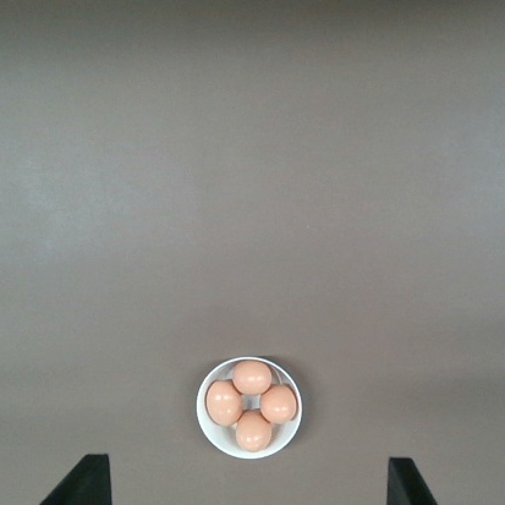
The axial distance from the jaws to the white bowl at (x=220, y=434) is 36.7cm.
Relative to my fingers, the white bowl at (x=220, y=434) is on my left.
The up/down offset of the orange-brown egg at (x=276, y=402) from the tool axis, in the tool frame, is 9.9cm down.
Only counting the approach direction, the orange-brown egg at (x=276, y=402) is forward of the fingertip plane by 34.8cm.
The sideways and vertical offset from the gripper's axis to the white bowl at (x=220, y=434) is 5.9cm left and 14.4cm down.
